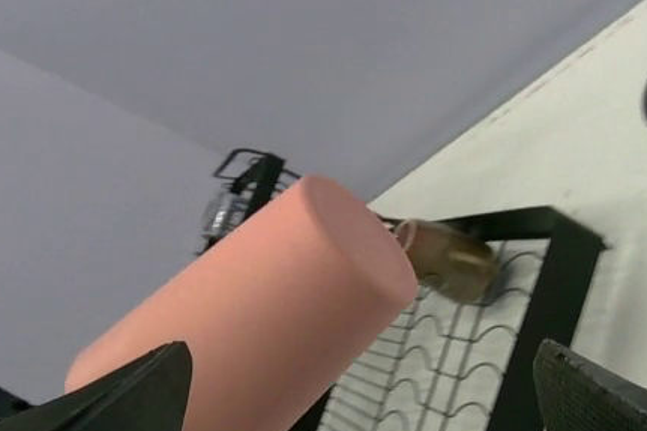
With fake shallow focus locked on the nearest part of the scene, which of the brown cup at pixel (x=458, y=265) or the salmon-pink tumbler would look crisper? The salmon-pink tumbler.
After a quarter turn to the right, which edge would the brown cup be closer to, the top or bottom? Bottom.
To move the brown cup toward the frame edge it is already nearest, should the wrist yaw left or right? Left.
